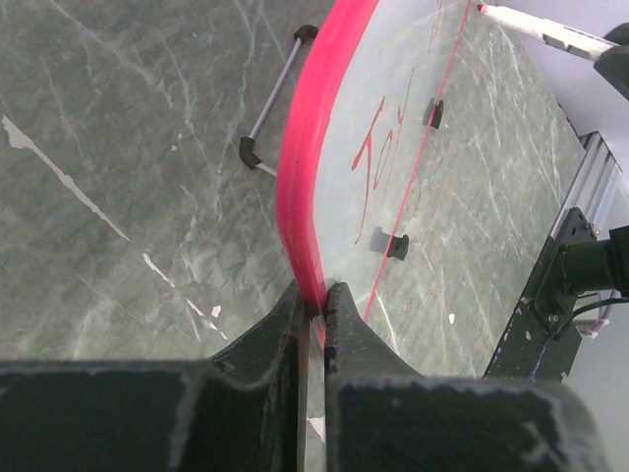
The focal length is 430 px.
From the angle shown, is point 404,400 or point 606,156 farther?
point 606,156

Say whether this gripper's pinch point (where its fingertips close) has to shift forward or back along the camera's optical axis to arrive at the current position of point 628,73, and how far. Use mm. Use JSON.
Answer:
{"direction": "forward", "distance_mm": 35}

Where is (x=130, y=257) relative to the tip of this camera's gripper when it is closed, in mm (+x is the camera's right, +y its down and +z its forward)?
(-123, -5, 134)

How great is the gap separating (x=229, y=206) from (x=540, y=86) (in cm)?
53.5

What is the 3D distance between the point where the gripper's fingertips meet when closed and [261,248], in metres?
0.19

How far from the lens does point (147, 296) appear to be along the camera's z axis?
28.5 cm

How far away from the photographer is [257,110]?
351 mm

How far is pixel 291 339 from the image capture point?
9.2cm

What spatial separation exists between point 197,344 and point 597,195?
2.112 ft

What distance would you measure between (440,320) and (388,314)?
0.07 meters

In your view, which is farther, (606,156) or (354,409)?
(606,156)

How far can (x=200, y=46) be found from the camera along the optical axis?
335 mm

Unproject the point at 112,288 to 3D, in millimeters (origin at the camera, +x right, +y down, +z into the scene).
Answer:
(-128, 33, 275)

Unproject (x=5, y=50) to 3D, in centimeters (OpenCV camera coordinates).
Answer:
(-18.8, -11.3, 26.8)

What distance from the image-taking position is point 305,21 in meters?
0.39

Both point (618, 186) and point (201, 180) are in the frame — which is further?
point (618, 186)

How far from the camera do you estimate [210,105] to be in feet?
1.08

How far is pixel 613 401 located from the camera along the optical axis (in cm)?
56.3

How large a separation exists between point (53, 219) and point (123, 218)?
1.52 inches

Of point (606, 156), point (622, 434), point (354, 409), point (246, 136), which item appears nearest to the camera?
point (354, 409)

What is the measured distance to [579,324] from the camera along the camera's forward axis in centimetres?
54.1

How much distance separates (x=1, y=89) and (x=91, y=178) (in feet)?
0.23

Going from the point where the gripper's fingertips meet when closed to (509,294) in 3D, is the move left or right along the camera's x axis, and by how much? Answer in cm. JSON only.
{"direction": "right", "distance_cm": 22.6}

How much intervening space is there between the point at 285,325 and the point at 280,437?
39 mm

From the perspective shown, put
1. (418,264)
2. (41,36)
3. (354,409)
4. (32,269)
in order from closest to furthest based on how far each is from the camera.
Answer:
1. (354,409)
2. (32,269)
3. (41,36)
4. (418,264)

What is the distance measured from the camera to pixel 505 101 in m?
0.55

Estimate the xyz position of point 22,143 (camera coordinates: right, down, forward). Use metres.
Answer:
(-0.176, -0.056, 0.264)
